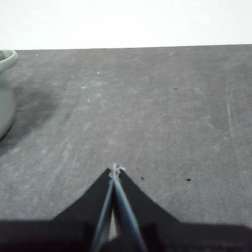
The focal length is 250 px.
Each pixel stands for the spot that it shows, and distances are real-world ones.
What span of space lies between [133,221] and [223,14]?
0.708 m

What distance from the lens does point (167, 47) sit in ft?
2.356

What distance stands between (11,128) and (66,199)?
184 millimetres

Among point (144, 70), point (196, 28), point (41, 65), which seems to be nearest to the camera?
point (144, 70)

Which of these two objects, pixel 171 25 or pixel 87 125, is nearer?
pixel 87 125

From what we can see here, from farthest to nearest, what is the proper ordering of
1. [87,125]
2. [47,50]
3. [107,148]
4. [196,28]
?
[47,50], [196,28], [87,125], [107,148]

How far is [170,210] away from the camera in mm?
254

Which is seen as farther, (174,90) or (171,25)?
(171,25)

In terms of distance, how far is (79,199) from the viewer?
0.093 m

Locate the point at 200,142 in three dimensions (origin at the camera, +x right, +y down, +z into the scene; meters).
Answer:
(0.100, 0.023, 0.343)

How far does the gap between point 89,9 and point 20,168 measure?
1.709 feet

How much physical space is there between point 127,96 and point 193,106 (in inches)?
4.74

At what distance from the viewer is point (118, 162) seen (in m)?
0.317

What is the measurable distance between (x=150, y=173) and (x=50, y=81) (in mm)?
352

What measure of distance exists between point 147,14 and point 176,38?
0.105 meters

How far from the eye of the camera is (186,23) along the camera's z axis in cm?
67.9

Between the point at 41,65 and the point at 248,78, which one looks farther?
the point at 41,65

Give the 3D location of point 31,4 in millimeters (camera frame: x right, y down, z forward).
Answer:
(-260, -333, 680)

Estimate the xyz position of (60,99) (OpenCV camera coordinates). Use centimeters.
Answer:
(-12.5, -5.1, 47.3)

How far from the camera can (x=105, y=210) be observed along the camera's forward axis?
0.093 m

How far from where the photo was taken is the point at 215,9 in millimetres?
655

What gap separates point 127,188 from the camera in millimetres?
104

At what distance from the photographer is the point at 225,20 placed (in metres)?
0.668
